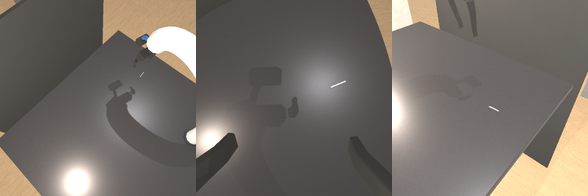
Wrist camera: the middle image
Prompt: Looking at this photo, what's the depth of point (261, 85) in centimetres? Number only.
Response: 37.3

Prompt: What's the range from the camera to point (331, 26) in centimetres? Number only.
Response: 34.4

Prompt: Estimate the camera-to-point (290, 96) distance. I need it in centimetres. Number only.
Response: 37.1

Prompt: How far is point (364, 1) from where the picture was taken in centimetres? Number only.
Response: 32.6

